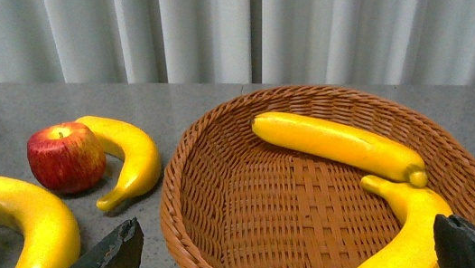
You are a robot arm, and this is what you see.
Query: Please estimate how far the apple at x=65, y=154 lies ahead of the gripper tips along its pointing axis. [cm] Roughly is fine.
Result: Ignoring sideways offset, the apple at x=65, y=154 is ahead of the fingertips along the gripper's pointing direction by 22 cm.
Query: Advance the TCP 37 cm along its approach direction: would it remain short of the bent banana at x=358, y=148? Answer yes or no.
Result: No.
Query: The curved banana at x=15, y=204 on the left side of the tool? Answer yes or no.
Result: Yes.
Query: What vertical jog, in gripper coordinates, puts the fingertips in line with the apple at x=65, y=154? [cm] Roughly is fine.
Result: The up/down offset of the apple at x=65, y=154 from the tool axis, in the gripper's own frame, is 11 cm down.
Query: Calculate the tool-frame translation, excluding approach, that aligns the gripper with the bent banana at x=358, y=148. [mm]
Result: The alignment correction needed for the bent banana at x=358, y=148 in the gripper's frame is 102 mm right and 111 mm down.
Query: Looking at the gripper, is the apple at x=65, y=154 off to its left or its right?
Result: Compared with the jaws, the apple at x=65, y=154 is off to the left.
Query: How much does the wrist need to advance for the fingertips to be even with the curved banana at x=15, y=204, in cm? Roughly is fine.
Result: In the pointing direction, the distance still to close between the jaws and the curved banana at x=15, y=204 is 16 cm.
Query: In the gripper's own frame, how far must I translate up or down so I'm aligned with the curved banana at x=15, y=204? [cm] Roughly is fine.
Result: The gripper's vertical error to the curved banana at x=15, y=204, expressed in its own frame, is 13 cm down.
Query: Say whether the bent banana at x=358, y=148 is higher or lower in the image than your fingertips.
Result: In the image, the bent banana at x=358, y=148 appears higher than the fingertips.
